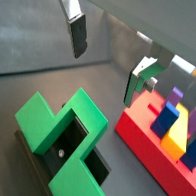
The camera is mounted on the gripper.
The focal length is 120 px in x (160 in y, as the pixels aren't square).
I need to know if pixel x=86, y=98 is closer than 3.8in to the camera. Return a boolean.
False

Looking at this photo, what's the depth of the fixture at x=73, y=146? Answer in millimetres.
The fixture at x=73, y=146 sits about 224mm away.

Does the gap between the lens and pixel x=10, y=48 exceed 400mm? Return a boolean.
False

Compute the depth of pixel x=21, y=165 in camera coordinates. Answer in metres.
It's about 0.179m away.

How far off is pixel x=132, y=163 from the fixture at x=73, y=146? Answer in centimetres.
They're about 14.2cm apart.

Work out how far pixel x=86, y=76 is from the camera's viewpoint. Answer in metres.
The camera is 0.419m from pixel x=86, y=76.

